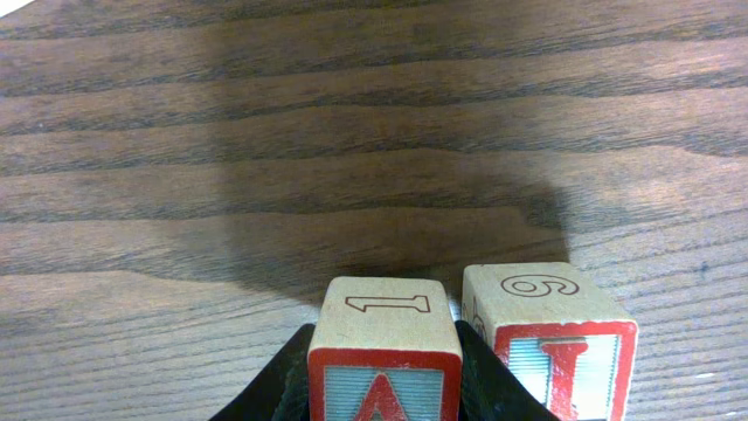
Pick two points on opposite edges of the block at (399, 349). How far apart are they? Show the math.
Physical size ≈ 2.8 cm
Opposite edges: (310, 349), (459, 349)
Size in pixels = 459 - 310 = 149 px
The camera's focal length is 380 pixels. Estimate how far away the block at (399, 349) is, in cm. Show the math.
Distance from the camera = focal length * physical size / size in pixels = 380 * 2.8 / 149 = 7.1 cm
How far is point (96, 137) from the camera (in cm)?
9.6
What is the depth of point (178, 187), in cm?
9.9
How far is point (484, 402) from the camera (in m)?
0.061
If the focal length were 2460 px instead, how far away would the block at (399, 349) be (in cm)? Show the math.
Distance from the camera = focal length * physical size / size in pixels = 2460 * 2.8 / 149 = 46.2 cm
